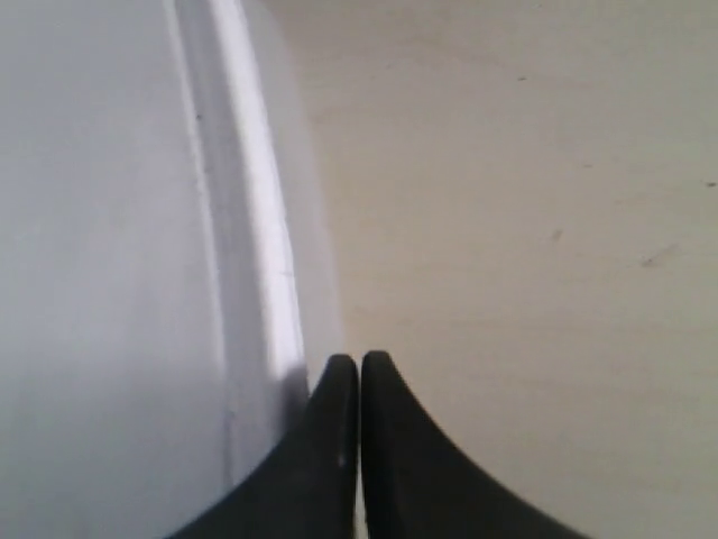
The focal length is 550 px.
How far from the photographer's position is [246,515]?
0.205 feet

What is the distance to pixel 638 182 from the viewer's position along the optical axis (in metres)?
0.158

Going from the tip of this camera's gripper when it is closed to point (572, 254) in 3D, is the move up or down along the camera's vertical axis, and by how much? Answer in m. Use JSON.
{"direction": "up", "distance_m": 0.030}

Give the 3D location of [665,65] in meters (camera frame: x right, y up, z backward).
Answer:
(0.089, 0.052, -0.161)

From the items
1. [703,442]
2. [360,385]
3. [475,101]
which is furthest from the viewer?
[475,101]

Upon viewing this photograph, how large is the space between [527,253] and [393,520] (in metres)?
0.116

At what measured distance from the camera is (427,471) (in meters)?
0.073

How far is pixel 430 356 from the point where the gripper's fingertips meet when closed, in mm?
52

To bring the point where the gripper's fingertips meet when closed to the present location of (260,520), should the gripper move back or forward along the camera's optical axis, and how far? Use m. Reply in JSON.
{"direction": "back", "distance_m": 0.059}

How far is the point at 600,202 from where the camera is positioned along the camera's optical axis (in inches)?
6.32

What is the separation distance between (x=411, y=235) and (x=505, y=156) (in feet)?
0.123

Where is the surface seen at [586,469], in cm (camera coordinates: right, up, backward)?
(6.2, -6.0, -15.1)

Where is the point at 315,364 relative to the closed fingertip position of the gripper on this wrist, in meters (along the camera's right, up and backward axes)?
(-0.013, -0.006, -0.057)

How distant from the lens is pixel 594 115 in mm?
165

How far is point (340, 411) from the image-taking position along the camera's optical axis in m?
0.091

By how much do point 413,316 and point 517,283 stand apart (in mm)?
33

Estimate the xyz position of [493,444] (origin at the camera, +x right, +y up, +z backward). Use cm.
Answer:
(3.9, -5.6, -15.9)

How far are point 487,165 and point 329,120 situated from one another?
56 mm

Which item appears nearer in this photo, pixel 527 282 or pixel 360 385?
pixel 360 385

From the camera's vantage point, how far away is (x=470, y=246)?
0.169 meters

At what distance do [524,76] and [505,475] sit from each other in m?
0.118

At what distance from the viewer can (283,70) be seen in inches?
7.75

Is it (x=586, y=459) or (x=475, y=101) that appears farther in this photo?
(x=475, y=101)

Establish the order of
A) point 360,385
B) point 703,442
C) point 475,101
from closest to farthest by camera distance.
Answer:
point 360,385 → point 703,442 → point 475,101

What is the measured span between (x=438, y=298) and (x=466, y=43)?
83mm

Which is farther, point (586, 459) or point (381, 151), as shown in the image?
point (381, 151)

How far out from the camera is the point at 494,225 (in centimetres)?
16.8
